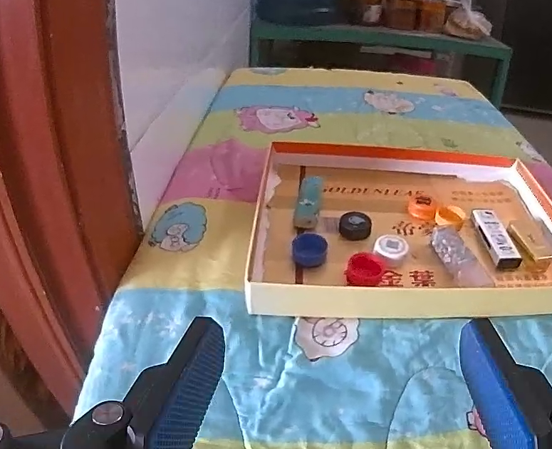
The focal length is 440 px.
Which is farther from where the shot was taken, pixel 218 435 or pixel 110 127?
pixel 110 127

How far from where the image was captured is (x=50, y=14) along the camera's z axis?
22.5 centimetres

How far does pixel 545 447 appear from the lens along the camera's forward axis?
6.2 centimetres

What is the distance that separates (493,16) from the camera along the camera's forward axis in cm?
195.0

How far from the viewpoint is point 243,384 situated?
0.28 meters

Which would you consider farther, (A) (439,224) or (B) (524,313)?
(A) (439,224)

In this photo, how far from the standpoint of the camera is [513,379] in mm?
82

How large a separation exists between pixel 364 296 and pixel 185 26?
400 mm

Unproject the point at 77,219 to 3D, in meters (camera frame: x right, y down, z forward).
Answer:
(-0.149, -0.003, 0.307)

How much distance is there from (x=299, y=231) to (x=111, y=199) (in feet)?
0.56

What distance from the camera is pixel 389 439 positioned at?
239 millimetres

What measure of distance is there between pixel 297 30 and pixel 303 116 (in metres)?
0.68

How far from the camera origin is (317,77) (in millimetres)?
803

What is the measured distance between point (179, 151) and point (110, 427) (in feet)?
1.56

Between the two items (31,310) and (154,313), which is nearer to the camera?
(154,313)

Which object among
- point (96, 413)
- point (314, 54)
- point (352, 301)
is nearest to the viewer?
point (96, 413)

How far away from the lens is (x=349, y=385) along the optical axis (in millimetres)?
273

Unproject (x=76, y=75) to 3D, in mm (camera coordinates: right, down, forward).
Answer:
(-141, -99, 269)

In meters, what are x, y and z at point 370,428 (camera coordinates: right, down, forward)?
(0.054, 0.126, 0.246)

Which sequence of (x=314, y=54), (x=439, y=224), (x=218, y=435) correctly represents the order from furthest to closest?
(x=314, y=54) → (x=439, y=224) → (x=218, y=435)

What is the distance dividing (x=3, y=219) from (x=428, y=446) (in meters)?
0.34

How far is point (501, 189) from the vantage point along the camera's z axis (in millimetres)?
467

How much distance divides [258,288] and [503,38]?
226.1 cm
